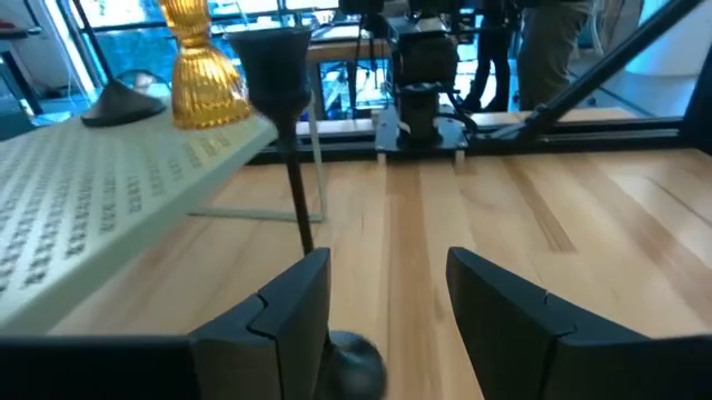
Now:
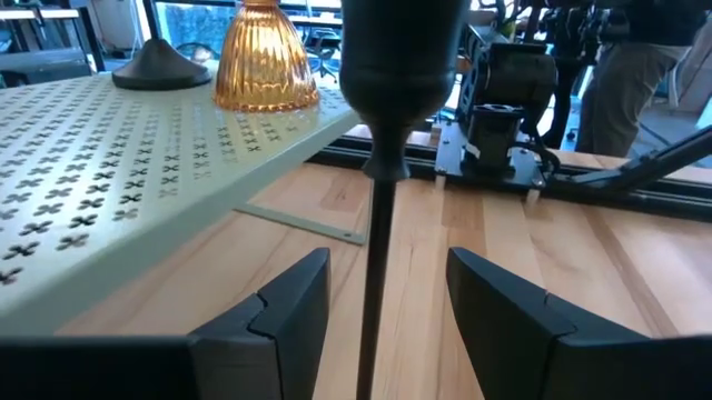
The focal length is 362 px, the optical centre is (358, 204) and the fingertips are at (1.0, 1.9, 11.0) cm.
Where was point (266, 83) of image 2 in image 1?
[212, 103]
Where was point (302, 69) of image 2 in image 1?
[238, 87]
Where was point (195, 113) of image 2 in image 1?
[159, 138]
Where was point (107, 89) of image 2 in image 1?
[80, 131]
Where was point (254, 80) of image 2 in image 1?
[202, 102]
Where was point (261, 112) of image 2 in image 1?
[213, 127]
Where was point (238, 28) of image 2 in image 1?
[182, 64]
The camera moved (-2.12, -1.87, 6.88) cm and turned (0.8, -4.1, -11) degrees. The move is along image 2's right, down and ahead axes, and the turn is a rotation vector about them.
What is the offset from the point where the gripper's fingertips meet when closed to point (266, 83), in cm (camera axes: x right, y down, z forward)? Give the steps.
In image 1: (212, 103)
Lens distortion: small
With the camera's turn undone = (212, 103) rotated by (-0.8, 4.1, 11) degrees = (262, 88)
Disparity in y = 88 - 83 = 5 px, too small to triangulate
Depth by eye ≈ 22.4 cm
Right of the camera = (x - centre x) · depth / focal length = (266 - 358) · 22.4 / 362 = -5.7 cm
Down from the camera = (y - centre y) · depth / focal length = (83 - 204) · 22.4 / 362 = -7.5 cm
Offset = (right, down, depth) - fingertips = (-5.7, -7.5, 22.4) - (1.0, 1.9, 11.0) = (-6.7, -9.4, 11.4) cm
Between the fingers? no
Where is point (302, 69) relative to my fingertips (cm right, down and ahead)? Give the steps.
In image 1: (238, 87)
Lens distortion: small
With the camera's turn undone = (238, 87) rotated by (-0.8, 4.1, 11) degrees = (290, 77)
Disparity in x = 290 - 302 = -12 px
Pixels from centre = 290 - 358 = -68 px
Depth = (focal length · move right - pixels from centre · move ahead) / disparity = (362 · (-2.12) - (-68) · 6.88) / (-12) = (-767.44 - (-467.84)) / (-12) = -299.6 / (-12) = 25.0 cm
Right of the camera = (x - centre x) · depth / focal length = (302 - 358) · 25.0 / 362 = -3.9 cm
Down from the camera = (y - centre y) · depth / focal length = (69 - 204) · 25.0 / 362 = -9.3 cm
Offset = (right, down, depth) - fingertips = (-3.9, -9.3, 25.0) - (1.0, 1.9, 11.0) = (-4.9, -11.2, 14.0) cm
Between the fingers? no
